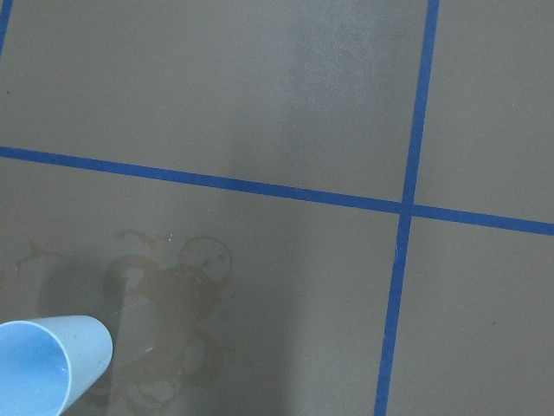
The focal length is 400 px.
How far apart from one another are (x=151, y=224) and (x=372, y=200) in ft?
0.642

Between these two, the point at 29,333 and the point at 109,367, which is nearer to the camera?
the point at 29,333

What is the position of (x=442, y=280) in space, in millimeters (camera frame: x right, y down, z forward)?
(140, 62, 338)

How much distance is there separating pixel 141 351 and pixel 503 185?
343 mm

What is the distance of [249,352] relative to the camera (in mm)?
342

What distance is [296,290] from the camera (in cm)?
34.4

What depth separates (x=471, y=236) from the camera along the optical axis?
0.339m

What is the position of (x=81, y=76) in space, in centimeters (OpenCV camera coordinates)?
(-18.2, -12.1, 37.1)

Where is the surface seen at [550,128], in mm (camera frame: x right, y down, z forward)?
(235, -67, 342)

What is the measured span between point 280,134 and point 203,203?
9.1 cm

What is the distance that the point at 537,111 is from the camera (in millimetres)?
344

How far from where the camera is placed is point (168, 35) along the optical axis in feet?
1.210

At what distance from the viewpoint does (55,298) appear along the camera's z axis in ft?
1.167

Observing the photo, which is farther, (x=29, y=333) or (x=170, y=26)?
(x=170, y=26)

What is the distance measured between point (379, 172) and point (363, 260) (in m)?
0.077

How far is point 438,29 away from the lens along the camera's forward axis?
355 mm

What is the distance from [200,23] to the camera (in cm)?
36.8

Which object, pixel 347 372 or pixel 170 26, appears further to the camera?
pixel 170 26

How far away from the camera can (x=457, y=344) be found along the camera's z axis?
333 millimetres

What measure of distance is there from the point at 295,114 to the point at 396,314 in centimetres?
19.3

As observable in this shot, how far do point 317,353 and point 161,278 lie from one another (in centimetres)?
14.9
